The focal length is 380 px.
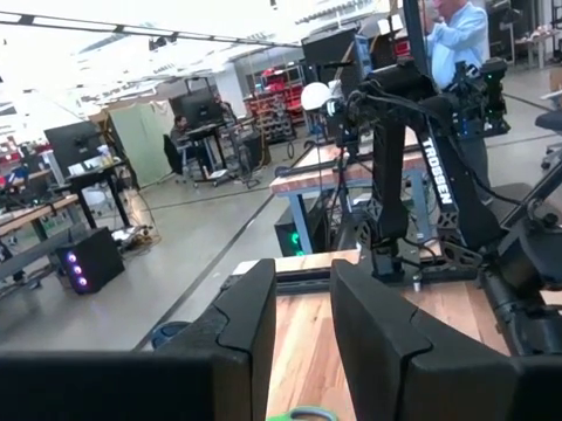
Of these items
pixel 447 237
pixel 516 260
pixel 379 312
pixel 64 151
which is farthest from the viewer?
pixel 64 151

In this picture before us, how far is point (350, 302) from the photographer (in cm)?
9.0

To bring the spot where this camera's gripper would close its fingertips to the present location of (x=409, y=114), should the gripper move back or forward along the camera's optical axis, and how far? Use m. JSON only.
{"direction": "forward", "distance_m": 0.395}

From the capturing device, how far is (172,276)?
3681mm

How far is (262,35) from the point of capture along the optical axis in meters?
5.53

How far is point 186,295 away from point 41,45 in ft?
13.66

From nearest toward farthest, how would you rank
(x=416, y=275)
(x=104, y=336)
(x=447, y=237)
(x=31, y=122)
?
(x=447, y=237) < (x=416, y=275) < (x=104, y=336) < (x=31, y=122)

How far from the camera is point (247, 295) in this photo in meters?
0.08

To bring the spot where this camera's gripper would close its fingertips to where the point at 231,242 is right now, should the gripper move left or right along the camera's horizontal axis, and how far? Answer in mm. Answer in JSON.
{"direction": "left", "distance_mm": 553}

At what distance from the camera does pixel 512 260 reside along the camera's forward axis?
1.397 feet

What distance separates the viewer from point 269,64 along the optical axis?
18.474 ft

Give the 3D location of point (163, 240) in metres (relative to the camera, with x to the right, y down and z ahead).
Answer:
(-1.509, 0.383, 4.818)

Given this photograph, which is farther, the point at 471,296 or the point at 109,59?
the point at 109,59

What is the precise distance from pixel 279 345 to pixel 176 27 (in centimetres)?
570.4

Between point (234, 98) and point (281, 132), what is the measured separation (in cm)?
89.2

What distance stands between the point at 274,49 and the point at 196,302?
158.93 inches

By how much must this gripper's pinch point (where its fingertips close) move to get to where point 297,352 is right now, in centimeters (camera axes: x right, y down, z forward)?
(2.1, 22.6, 54.3)

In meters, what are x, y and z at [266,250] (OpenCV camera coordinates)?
(-0.143, 0.388, 3.642)

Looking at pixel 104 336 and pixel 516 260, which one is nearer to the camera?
pixel 516 260

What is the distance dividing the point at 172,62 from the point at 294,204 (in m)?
4.53

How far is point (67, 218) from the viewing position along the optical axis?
14.243 feet

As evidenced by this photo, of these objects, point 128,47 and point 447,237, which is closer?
point 447,237

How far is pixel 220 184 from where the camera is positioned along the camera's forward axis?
6.51m

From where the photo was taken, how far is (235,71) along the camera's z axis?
5.68 meters

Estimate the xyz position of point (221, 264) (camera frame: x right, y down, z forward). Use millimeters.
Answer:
(-564, 518, 3592)

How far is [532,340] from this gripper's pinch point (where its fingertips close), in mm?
402

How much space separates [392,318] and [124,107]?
6302mm
